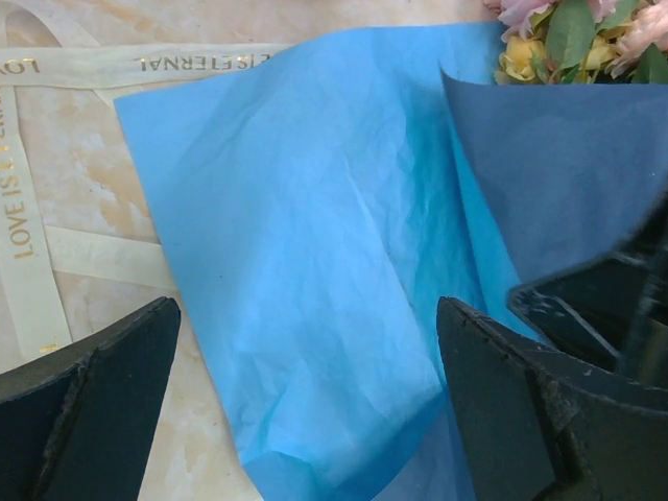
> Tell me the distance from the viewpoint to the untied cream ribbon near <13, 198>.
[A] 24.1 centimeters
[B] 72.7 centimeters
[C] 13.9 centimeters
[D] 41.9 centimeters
A
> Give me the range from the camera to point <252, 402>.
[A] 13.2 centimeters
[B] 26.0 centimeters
B
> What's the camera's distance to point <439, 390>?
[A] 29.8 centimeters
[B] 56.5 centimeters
A
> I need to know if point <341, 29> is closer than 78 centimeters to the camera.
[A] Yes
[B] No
A
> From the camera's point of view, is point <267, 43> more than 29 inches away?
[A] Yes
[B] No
B
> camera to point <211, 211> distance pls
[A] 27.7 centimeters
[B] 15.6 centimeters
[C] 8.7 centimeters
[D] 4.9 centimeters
A
